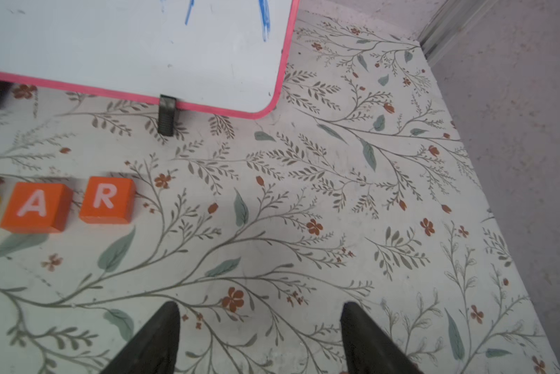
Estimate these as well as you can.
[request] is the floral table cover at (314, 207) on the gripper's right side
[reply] yes
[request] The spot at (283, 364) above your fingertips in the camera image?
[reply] No.
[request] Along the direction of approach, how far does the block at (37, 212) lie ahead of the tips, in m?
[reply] Roughly 0.069 m.
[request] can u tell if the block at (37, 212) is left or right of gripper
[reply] It's left for the block at (37, 212).
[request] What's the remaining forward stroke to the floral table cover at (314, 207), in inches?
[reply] Something like 5.1 in.
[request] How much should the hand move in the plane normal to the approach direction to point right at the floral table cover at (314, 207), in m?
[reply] Move 0.049 m to the right and 0.031 m down.
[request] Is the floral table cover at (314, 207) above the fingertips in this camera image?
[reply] Yes.
